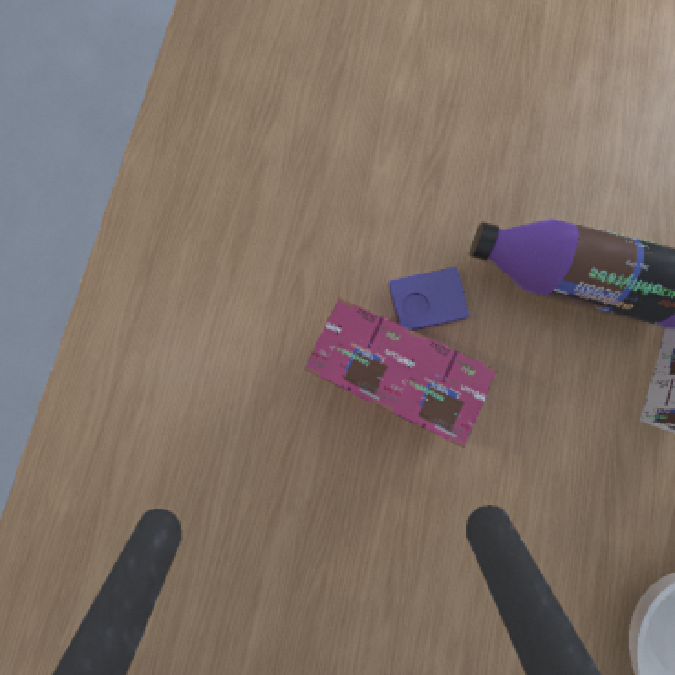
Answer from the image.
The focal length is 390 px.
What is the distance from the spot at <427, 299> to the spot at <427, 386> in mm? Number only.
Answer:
105
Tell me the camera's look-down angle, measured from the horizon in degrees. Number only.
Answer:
82
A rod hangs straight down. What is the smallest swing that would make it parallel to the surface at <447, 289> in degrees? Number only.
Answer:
90
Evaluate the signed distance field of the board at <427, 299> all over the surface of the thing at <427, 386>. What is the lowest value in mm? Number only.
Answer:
9
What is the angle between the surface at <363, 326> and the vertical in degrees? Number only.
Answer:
90
